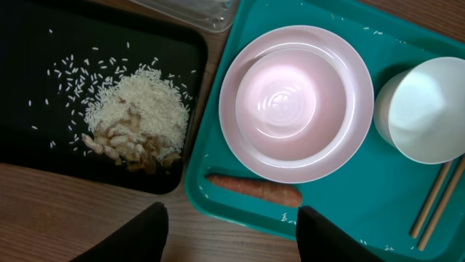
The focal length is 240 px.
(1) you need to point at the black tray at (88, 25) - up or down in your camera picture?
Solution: Move up in the image.
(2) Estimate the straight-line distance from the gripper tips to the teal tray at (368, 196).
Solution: The teal tray at (368, 196) is 12.0 in away.
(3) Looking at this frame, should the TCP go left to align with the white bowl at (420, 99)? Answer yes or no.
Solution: no
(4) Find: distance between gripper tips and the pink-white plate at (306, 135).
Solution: Approximately 8.7 in.
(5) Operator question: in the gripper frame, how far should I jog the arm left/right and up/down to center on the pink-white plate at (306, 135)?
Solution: Move the gripper 3.6 in right and 2.4 in down.
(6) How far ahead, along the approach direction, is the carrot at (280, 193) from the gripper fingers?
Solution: 6.2 in from the fingertips.
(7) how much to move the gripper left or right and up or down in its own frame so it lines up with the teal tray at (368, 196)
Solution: In the gripper's frame, pointing the fingers straight at the teal tray at (368, 196) calls for a shift of 7.5 in right and 6.0 in down.
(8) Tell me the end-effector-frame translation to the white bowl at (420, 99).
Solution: In the gripper frame, the offset from the fingertips to the white bowl at (420, 99) is 9.6 in right, 0.9 in down and 8.7 in forward.
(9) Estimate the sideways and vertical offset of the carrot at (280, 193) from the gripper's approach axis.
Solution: The in-plane displacement from the gripper axis to the carrot at (280, 193) amounts to 2.3 in right and 5.0 in down.
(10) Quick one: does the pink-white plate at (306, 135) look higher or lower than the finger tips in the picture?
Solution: In the picture, the pink-white plate at (306, 135) appears higher than the finger tips.
